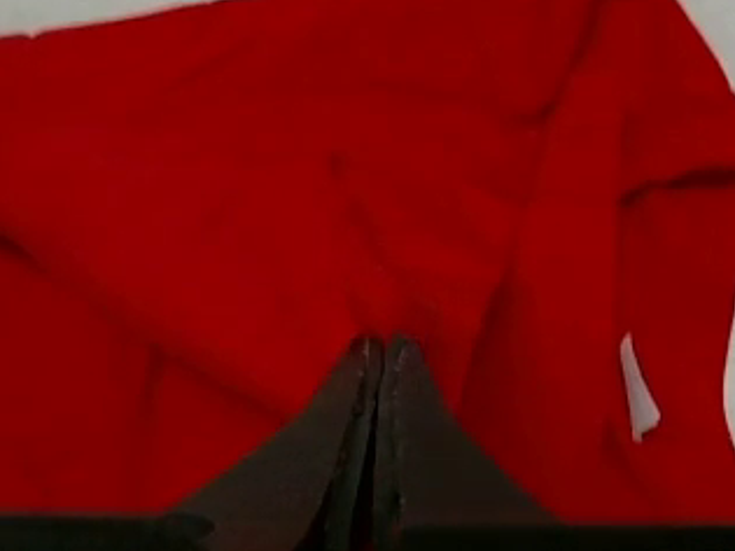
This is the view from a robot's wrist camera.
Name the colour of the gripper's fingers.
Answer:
The gripper's fingers are dark grey.
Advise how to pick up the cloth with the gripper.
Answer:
Pinch a raised fold or an edge gently between the fingertips and lift slowly so it doesn't snag or slip.
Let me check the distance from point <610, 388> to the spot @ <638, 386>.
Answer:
0.008 m
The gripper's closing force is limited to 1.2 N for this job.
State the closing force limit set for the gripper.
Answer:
The gripper's closing force limit is 1.2 N.
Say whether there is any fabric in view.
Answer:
Yes, there is.
